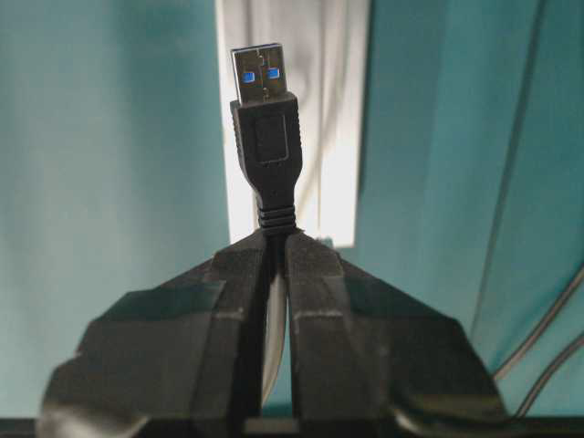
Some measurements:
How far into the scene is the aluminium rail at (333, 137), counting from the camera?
259 millimeters
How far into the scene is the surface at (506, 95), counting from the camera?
286 millimeters
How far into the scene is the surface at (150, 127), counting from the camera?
270 millimeters
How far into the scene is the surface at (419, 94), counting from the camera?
279 millimeters
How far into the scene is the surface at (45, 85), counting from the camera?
254 millimeters
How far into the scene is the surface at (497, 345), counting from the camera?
368 millimeters
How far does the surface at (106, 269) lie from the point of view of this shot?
304 millimeters
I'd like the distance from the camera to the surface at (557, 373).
388 millimeters
